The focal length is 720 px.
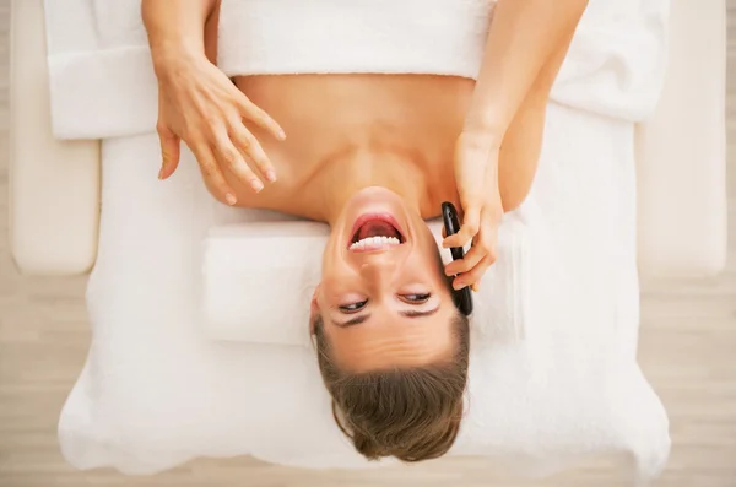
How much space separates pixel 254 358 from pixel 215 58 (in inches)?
18.3

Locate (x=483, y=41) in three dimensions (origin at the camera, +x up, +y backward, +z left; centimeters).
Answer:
(29, -103, -17)

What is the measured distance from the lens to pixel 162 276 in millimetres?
1127

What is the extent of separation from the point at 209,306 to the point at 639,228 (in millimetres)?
673

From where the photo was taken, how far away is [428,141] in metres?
1.05

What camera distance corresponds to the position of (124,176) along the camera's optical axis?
113 centimetres

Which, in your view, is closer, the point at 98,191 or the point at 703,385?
the point at 98,191

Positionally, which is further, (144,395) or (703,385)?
(703,385)

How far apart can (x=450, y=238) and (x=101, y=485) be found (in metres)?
1.17

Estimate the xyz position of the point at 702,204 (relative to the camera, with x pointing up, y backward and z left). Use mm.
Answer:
(60, -1102, -512)

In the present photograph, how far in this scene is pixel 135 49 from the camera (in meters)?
1.10

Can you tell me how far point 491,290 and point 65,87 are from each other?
0.71 metres

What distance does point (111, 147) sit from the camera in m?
1.14

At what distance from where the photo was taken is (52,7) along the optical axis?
43.8 inches

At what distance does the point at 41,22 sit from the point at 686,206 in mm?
1038

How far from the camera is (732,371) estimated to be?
5.33ft

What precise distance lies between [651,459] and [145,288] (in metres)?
0.85

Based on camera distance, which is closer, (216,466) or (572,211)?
(572,211)

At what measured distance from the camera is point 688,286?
1611 mm

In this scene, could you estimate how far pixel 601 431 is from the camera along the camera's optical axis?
1112 mm

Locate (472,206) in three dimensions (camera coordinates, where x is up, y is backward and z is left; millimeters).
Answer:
(47, -926, -135)
